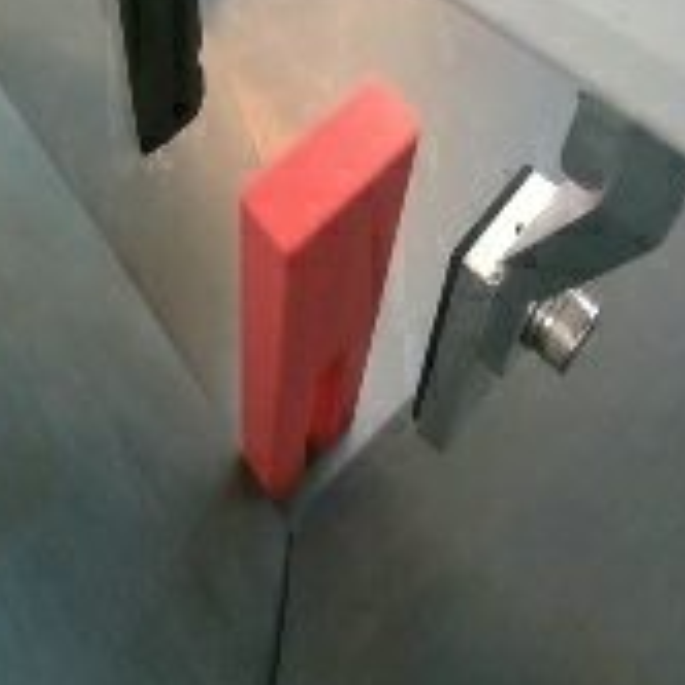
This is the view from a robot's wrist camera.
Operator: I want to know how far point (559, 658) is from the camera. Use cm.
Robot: 11.8 centimeters
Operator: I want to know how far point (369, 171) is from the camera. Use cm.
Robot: 13.5 centimeters
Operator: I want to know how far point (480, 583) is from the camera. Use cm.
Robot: 14.1 centimeters
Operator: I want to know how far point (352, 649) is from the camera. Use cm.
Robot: 14.4 centimeters
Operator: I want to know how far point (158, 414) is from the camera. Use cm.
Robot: 18.4 centimeters
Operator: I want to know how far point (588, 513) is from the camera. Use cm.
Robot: 14.2 centimeters
